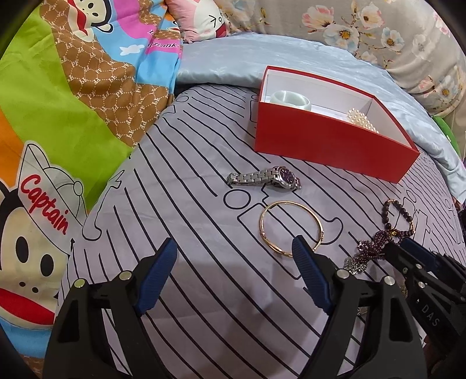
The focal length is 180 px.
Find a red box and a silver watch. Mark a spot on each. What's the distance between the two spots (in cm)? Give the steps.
Red box: at (319, 136), depth ≈ 17.1 cm
Silver watch: at (279, 175), depth ≈ 17.0 cm
Difference across the image ≈ 6.5 cm
Depth difference = 17.1 − 17.0 = 0.1 cm
Distance = √(difference across the image² + depth difference²) = √(6.5² + 0.1²) = 6.5 cm
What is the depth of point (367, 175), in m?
0.192
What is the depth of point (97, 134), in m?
0.210
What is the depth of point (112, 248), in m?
0.132
